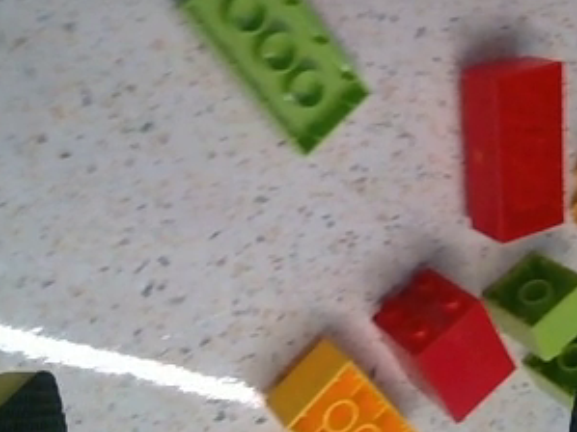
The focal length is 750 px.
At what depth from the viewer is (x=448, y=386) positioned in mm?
275

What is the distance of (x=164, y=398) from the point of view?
264 millimetres

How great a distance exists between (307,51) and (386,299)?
10.5cm

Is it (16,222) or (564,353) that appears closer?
(16,222)

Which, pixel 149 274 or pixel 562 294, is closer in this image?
pixel 149 274

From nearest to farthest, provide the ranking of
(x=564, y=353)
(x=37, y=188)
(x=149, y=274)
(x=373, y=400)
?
(x=37, y=188) < (x=149, y=274) < (x=373, y=400) < (x=564, y=353)

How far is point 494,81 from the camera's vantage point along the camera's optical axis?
0.837ft

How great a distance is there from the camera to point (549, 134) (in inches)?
10.70

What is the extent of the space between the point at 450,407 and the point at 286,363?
0.061 metres

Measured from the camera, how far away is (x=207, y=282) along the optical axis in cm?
25.7

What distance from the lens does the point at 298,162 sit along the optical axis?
0.258 metres

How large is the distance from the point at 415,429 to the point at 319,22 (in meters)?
0.176

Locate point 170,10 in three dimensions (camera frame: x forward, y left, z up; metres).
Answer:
(0.224, 0.036, 0.062)

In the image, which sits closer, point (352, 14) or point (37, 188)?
point (37, 188)

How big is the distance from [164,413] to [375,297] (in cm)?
8.6

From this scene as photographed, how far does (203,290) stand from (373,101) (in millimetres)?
88

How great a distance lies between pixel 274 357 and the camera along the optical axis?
0.910 ft

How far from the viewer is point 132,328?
25.1 centimetres

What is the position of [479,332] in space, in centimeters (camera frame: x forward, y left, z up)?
(27.3, -6.9, -4.1)

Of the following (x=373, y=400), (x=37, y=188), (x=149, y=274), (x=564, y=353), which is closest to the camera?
(x=37, y=188)

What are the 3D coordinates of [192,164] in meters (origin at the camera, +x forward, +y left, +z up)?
(0.242, 0.031, 0.017)

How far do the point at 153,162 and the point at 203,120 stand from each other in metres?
0.021

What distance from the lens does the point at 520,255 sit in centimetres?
31.4
